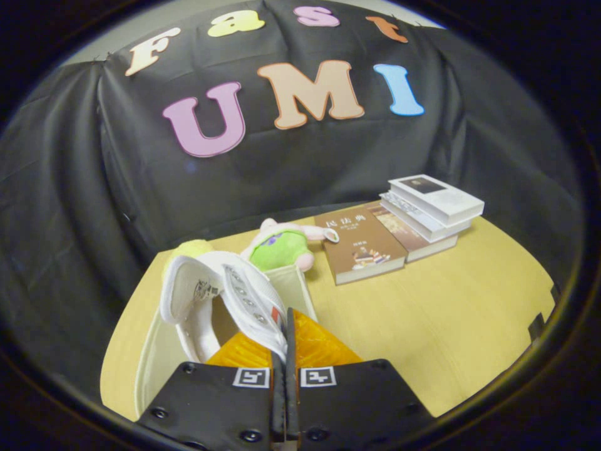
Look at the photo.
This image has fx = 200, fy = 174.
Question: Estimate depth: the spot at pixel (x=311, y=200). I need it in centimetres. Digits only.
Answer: 85.7

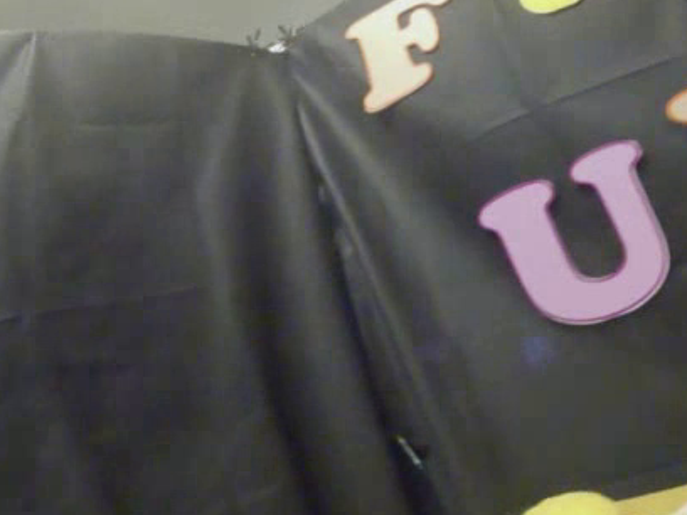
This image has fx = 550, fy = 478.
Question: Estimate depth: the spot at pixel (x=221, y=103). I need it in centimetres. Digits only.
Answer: 116.2

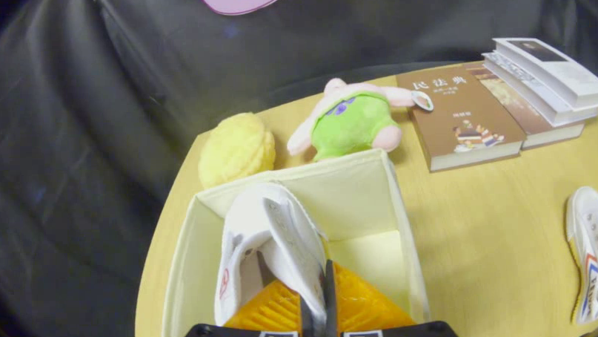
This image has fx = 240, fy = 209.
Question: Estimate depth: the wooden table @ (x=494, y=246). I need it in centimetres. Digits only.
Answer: 22.0

